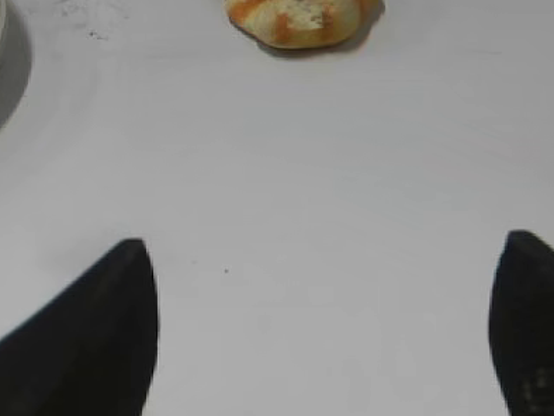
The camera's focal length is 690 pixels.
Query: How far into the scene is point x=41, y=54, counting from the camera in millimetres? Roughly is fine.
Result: 441
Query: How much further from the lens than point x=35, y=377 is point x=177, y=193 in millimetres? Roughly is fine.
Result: 309
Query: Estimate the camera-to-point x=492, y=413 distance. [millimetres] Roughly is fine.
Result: 333
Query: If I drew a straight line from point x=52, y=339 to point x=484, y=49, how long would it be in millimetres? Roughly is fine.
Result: 433
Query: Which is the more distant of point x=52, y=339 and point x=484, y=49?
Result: point x=484, y=49
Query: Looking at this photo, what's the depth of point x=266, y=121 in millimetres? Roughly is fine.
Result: 422
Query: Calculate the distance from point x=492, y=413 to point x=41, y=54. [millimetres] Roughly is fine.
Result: 335
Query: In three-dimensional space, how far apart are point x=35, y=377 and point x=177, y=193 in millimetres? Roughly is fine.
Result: 311
